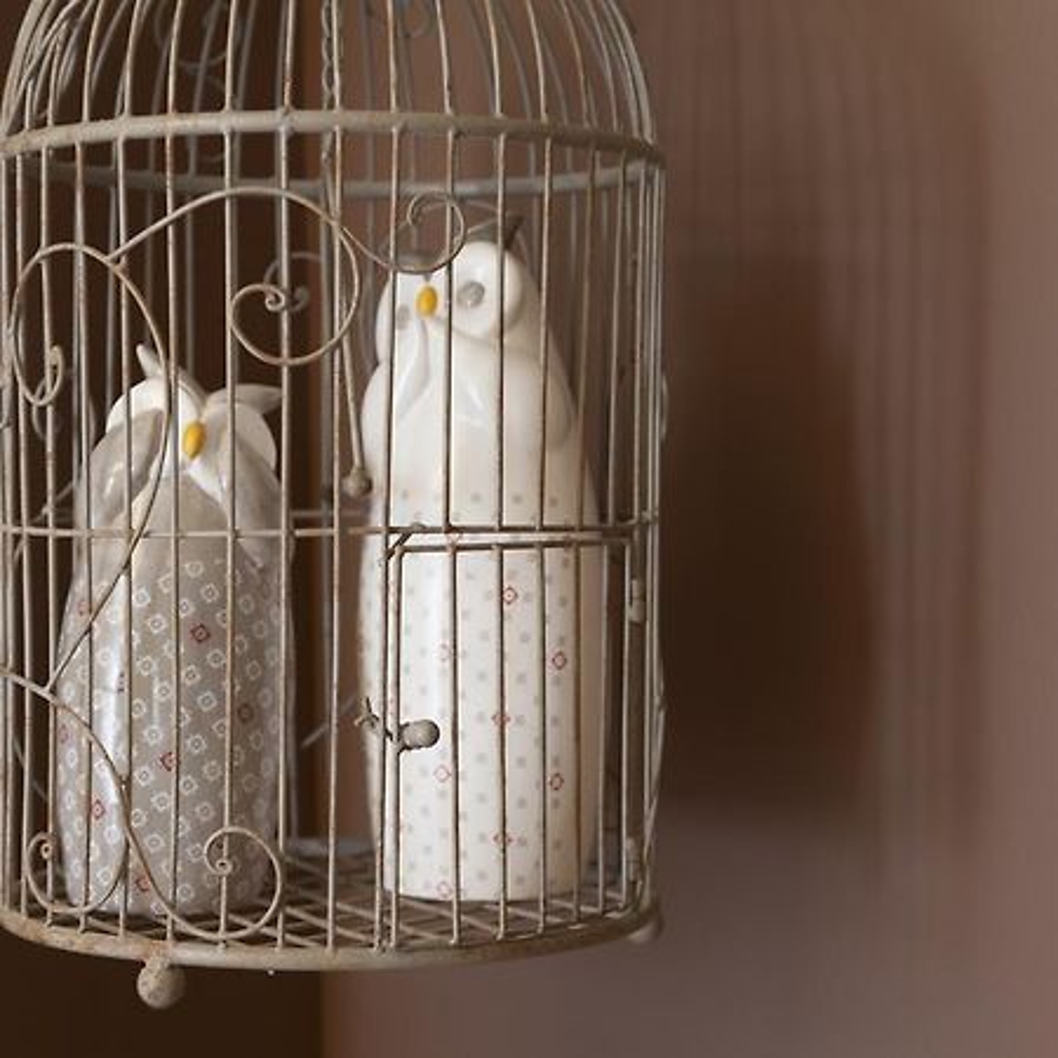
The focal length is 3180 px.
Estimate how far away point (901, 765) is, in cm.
129.0
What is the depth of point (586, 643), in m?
1.22
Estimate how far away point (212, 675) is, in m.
1.19
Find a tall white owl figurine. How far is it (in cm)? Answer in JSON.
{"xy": [483, 596], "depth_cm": 119.4}
